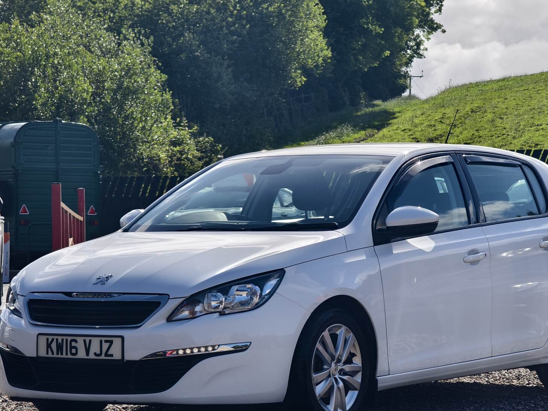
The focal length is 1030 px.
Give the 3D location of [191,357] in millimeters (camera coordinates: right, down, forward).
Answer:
(-414, 767, 5212)

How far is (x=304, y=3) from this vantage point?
5263 centimetres

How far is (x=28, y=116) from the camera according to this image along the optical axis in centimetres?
3153

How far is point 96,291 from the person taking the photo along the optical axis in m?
5.36

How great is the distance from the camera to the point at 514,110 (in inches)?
2221

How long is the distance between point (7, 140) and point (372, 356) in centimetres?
1813

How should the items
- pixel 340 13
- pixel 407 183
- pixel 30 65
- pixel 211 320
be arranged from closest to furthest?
pixel 211 320 → pixel 407 183 → pixel 30 65 → pixel 340 13

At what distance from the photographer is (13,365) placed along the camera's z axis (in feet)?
18.8

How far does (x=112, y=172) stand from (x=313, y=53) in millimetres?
21651

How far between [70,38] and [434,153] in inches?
1267

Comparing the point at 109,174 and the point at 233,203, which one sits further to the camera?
the point at 109,174

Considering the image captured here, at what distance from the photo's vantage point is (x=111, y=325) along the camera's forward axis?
531cm

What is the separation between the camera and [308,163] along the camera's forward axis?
21.8 ft

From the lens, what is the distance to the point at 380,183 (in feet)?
20.6

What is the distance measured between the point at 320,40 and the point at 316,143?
6637mm

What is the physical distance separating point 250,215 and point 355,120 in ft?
177

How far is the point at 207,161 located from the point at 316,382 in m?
38.7

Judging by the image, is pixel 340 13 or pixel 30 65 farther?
pixel 340 13

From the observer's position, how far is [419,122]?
5602 cm

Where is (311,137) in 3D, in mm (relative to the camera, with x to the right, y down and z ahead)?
(2045, -3737, 56558)

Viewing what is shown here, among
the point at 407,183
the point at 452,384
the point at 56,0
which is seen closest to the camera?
the point at 407,183

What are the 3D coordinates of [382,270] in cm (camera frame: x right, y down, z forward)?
(62, 38, 591)

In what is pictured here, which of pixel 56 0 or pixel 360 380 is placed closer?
pixel 360 380
